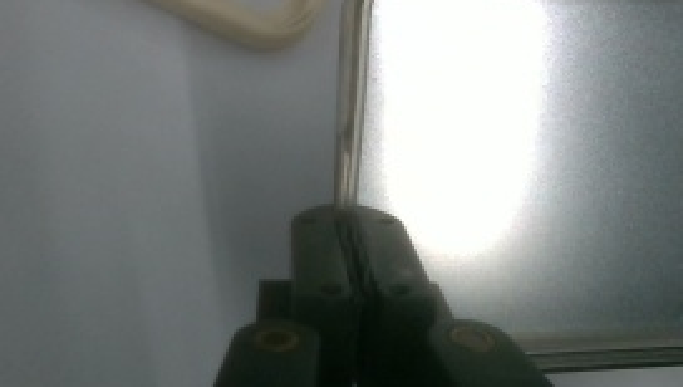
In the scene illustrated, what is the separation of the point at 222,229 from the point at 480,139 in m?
0.072

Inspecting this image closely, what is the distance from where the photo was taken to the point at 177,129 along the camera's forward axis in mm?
141

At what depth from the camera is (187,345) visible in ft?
0.452

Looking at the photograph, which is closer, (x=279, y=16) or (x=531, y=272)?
(x=531, y=272)

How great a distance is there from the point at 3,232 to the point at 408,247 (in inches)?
3.86

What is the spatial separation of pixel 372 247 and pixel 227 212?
0.065 meters

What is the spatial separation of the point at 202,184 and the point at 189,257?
0.020 meters

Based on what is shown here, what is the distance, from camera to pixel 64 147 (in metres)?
0.131

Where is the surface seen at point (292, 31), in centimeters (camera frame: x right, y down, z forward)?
(-1.4, -4.5, 15.2)

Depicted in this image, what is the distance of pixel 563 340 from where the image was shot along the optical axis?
12.8cm

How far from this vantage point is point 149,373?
0.439 ft

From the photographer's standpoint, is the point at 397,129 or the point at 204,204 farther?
the point at 204,204

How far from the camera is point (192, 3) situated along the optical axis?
0.141 metres

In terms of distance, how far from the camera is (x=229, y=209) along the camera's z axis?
0.475ft

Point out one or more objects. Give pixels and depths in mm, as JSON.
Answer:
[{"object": "dark case", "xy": [576, 162], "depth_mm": 112}]

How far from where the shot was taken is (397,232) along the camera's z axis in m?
0.097

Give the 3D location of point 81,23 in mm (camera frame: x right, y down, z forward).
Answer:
(-66, -43, 134)
